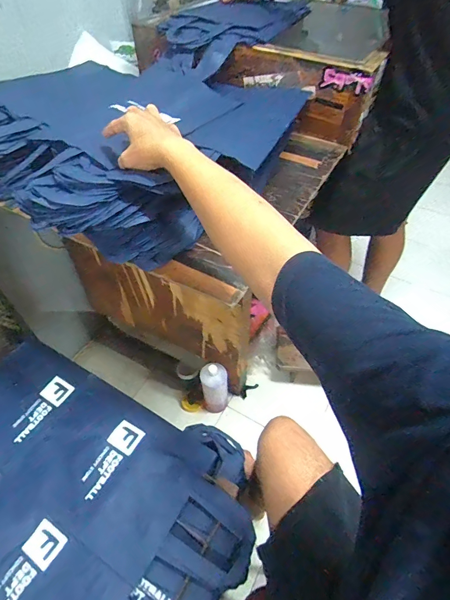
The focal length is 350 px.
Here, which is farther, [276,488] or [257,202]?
[276,488]

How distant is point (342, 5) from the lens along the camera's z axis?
4.169ft

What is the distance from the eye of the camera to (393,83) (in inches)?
29.13

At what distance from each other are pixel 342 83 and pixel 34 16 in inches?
28.35

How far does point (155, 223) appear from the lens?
0.503 m

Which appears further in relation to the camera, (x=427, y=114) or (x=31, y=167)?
(x=427, y=114)

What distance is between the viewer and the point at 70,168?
513 mm

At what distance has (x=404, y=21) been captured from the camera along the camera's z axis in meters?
0.651

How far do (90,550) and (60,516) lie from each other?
3.28 inches

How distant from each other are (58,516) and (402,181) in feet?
3.847

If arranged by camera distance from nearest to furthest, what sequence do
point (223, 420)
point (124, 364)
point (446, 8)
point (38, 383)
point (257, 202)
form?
1. point (257, 202)
2. point (446, 8)
3. point (38, 383)
4. point (223, 420)
5. point (124, 364)

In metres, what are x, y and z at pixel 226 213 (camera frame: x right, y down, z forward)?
(0.002, -0.094, 0.380)

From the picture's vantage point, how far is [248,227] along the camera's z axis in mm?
363

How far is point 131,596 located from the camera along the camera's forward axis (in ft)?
1.858

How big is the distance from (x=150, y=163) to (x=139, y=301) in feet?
2.197

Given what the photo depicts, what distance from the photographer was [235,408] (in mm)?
1219

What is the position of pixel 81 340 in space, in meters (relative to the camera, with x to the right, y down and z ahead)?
(-0.531, 0.149, 1.288)

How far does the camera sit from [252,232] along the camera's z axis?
0.361 meters

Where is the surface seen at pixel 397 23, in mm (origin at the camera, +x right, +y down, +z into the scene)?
(340, -545, 685)

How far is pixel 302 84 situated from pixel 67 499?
0.951m

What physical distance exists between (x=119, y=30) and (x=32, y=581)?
1.237 meters

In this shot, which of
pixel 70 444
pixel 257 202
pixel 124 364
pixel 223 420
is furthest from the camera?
pixel 124 364

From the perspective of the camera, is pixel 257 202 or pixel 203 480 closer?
pixel 257 202
